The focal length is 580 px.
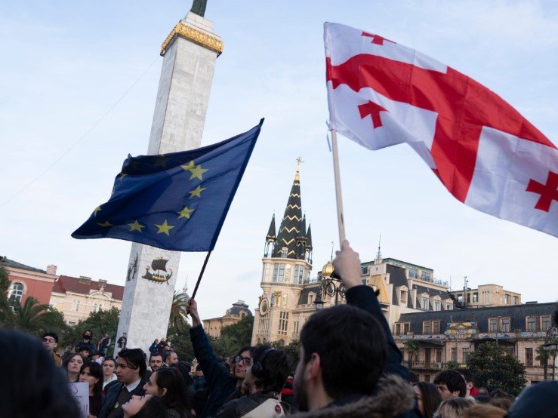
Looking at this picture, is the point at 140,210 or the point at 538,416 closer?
the point at 538,416

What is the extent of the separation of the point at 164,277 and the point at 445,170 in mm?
24339

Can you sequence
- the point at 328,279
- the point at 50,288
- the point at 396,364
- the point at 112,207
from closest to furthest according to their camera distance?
the point at 396,364 < the point at 112,207 < the point at 328,279 < the point at 50,288

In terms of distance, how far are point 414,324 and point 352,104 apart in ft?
221

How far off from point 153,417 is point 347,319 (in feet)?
10.3

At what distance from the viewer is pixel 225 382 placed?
593 centimetres

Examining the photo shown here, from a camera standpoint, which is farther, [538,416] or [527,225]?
[527,225]

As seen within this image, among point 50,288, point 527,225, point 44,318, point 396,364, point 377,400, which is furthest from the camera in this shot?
point 50,288

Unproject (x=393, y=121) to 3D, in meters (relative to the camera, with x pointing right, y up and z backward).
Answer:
(1.14, 0.87, -5.79)

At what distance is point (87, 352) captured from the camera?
1130 cm

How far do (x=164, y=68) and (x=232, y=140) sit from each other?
25494 millimetres

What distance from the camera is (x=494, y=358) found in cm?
4790

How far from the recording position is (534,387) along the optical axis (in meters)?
2.26

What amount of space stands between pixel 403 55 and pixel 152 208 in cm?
395

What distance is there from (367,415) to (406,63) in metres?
4.78

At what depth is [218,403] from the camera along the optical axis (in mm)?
5860

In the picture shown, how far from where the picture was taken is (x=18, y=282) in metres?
67.2

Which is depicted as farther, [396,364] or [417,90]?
[417,90]

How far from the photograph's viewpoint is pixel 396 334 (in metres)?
70.9

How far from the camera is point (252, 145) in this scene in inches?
309

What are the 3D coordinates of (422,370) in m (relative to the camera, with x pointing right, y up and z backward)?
(15.41, -17.40, -62.33)

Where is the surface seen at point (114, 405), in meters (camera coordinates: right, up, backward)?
(-1.86, -2.22, -6.55)

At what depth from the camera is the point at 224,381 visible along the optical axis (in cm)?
592
